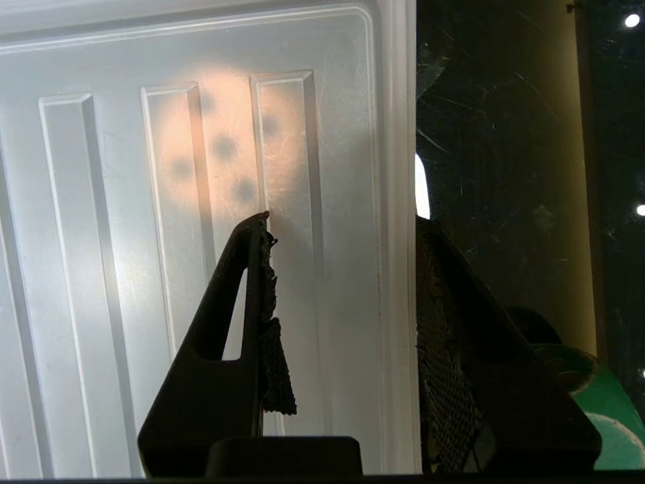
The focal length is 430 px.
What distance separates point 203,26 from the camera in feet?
0.470

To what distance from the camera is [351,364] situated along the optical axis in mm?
157

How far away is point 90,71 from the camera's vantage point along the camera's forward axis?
147 mm

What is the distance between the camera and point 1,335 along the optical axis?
168 mm

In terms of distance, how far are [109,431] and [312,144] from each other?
14.2 centimetres

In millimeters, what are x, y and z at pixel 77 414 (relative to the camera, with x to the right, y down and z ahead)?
(-102, 72, 172)

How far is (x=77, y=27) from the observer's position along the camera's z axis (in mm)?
143

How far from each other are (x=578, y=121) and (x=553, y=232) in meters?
0.043

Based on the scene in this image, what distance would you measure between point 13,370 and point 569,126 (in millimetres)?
243

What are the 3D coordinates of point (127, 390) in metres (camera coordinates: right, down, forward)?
(-0.079, 0.060, 0.169)

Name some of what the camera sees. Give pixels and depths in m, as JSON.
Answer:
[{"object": "beige die", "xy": [225, 145], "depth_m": 0.152}]

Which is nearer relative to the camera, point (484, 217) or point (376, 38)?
point (376, 38)

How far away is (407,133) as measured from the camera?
14.7 cm

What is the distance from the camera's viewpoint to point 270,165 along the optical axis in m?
0.153

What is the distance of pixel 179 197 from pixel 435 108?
103mm

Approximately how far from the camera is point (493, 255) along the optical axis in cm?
18.1
